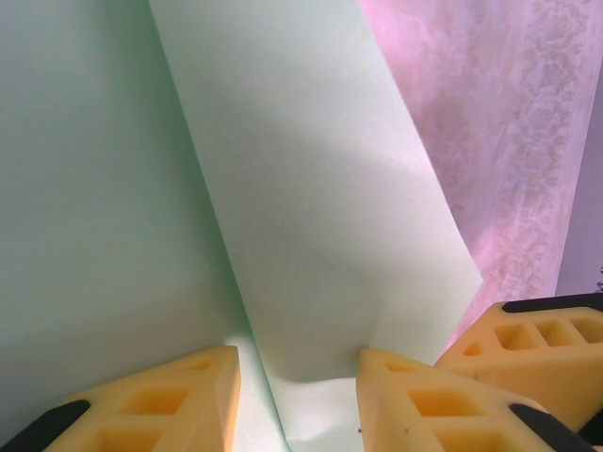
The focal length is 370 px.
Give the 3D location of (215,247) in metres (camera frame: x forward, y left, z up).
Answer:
(0.087, 0.019, -0.004)

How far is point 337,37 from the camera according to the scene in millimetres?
73

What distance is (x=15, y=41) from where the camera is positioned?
5.4cm

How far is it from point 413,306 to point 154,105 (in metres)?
0.075

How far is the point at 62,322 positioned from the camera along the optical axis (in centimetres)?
6.6

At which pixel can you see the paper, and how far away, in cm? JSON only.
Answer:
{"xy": [311, 188], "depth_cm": 7.9}

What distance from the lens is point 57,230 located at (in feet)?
0.206

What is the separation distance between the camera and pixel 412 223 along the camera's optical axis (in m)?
0.087

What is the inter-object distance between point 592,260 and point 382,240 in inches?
23.43

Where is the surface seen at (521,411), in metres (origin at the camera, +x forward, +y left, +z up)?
(0.062, -0.038, -0.031)

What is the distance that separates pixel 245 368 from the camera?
99 millimetres

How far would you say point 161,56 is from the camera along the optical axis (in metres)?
0.069

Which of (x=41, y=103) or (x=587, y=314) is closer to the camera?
(x=41, y=103)

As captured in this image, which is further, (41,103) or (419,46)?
(419,46)

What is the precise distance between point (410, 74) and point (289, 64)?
7.8cm

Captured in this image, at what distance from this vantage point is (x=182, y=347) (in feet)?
0.281

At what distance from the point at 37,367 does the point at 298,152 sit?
0.062 m
